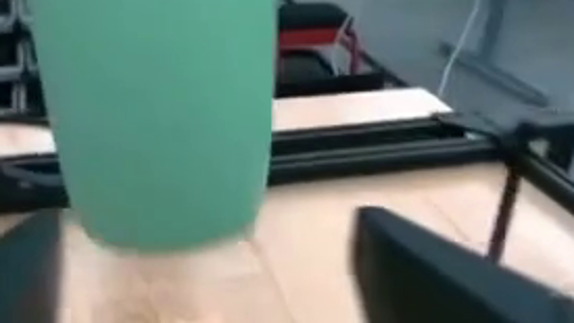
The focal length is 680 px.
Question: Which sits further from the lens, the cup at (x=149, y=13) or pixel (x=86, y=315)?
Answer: pixel (x=86, y=315)

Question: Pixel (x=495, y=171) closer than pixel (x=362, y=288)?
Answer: no

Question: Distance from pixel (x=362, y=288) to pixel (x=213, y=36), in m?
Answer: 0.091 m

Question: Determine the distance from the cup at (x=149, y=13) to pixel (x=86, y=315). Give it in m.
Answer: 0.361 m

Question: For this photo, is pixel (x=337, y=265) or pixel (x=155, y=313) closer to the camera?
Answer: pixel (x=155, y=313)

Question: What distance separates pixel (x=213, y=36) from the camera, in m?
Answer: 0.176 m

